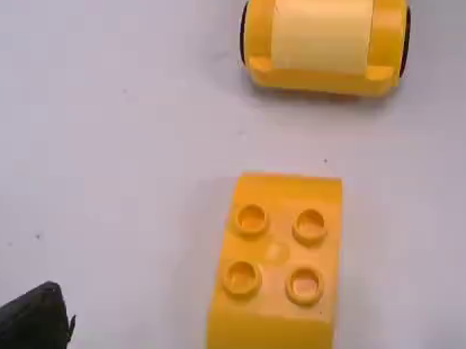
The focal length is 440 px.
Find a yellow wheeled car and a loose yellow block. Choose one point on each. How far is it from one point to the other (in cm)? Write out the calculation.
Yellow wheeled car: at (321, 28), depth ≈ 14.2 cm
Loose yellow block: at (270, 345), depth ≈ 10.8 cm
Difference in the image plane ≈ 8.9 cm
Depth difference = 14.2 − 10.8 = 3.4 cm
Total distance = √(difference in the image plane² + depth difference²) = √(8.9² + 3.4²) = 9.5 cm
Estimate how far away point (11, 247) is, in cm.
14.8
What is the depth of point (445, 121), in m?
0.160
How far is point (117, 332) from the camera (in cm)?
13.0
